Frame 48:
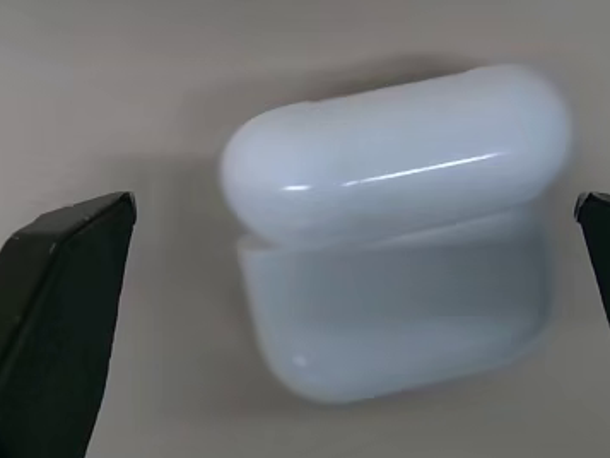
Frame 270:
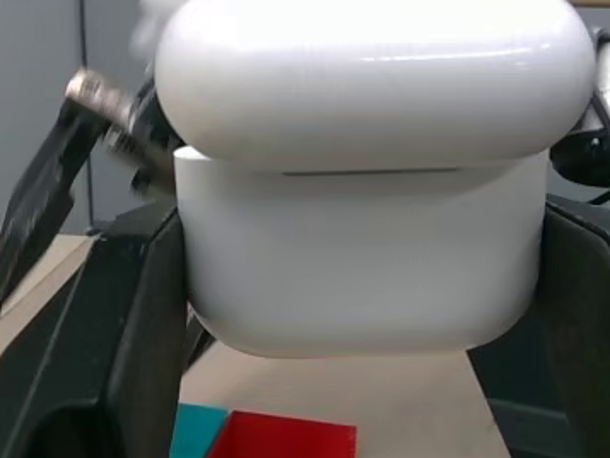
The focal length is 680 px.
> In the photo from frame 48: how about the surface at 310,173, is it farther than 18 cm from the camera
No
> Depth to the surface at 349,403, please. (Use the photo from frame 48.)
That's 11.8 cm.
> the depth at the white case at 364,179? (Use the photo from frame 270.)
It's about 8.5 cm away.
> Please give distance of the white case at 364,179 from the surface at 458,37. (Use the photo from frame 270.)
They're about 2.1 cm apart.
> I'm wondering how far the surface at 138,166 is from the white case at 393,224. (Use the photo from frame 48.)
The distance is about 4.3 cm.
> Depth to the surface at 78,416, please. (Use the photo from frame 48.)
Depth: 7.6 cm.
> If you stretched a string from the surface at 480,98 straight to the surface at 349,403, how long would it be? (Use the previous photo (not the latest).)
~5.6 cm
